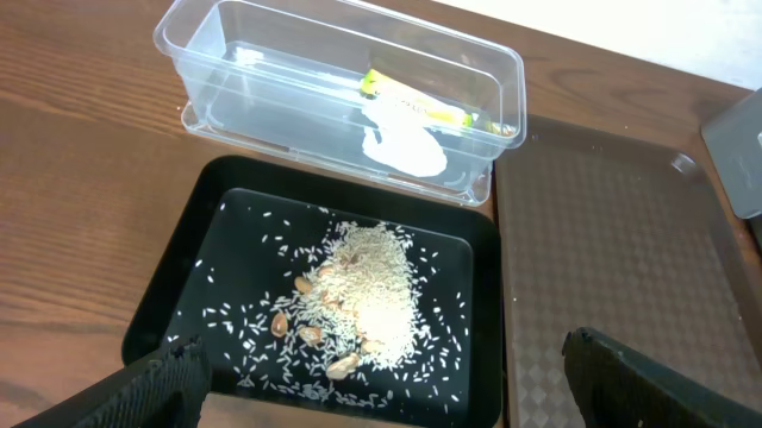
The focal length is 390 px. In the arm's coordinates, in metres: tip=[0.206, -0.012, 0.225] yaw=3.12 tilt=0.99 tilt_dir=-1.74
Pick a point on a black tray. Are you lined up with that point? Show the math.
Black tray: pixel (247, 188)
Going straight down, the gripper lands at: (312, 405)
Gap right in the image: about -0.079 m
Gap up in the image: about 0.183 m
Image right, in the arm's axes = (cos(yaw), sin(yaw)) = (cos(3.12), sin(3.12)) = (-1.000, 0.022)
Image up, in the arm's axes = (-sin(yaw), cos(yaw)) = (-0.022, -1.000)
Move = gap right * image right + gap up * image up = -0.079 * (-1.000, 0.022) + 0.183 * (-0.022, -1.000) = (0.075, -0.185) m
New position = tip + move = (0.206, -0.012) + (0.075, -0.185) = (0.281, -0.197) m
Length of the move = sqrt(0.075^2 + (-0.185)^2) = 0.200 m
Lined up (within 0.02 m)? 0.200 >= 0.02, so no
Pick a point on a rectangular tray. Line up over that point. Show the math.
Rectangular tray: pixel (625, 263)
Going straight down, the gripper lands at: (312, 405)
Gap right in the image: about 0.324 m
Gap up in the image: about 0.145 m
Image right, in the arm's axes = (cos(yaw), sin(yaw)) = (cos(3.12), sin(3.12)) = (-1.000, 0.022)
Image up, in the arm's axes = (-sin(yaw), cos(yaw)) = (-0.022, -1.000)
Move = gap right * image right + gap up * image up = 0.324 * (-1.000, 0.022) + 0.145 * (-0.022, -1.000) = (-0.327, -0.138) m
New position = tip + move = (0.206, -0.012) + (-0.327, -0.138) = (-0.121, -0.150) m
Length of the move = sqrt((-0.327)^2 + (-0.138)^2) = 0.355 m
Lined up before moving (within 0.02 m)? 0.355 >= 0.02, so no
